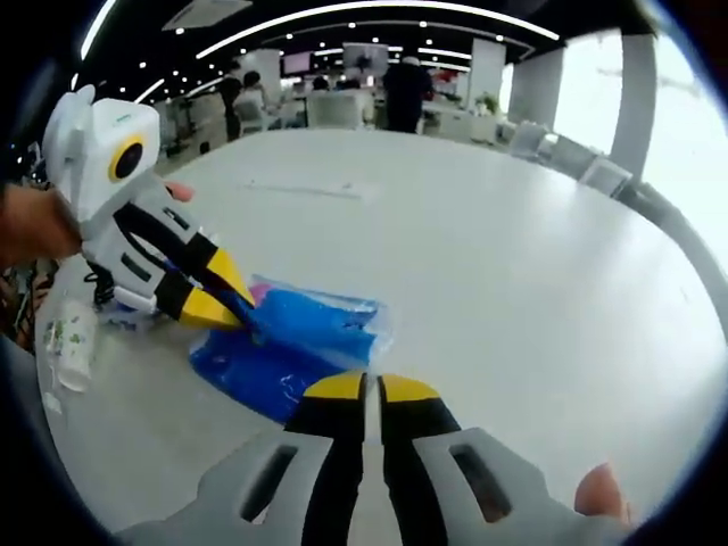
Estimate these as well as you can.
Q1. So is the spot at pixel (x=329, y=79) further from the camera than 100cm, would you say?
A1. Yes

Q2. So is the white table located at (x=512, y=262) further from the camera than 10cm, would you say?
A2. Yes

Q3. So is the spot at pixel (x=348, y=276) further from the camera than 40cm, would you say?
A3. No

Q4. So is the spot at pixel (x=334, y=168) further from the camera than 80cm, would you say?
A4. No

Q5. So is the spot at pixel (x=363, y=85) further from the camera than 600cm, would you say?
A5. No

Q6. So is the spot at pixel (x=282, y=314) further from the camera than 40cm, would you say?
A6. No

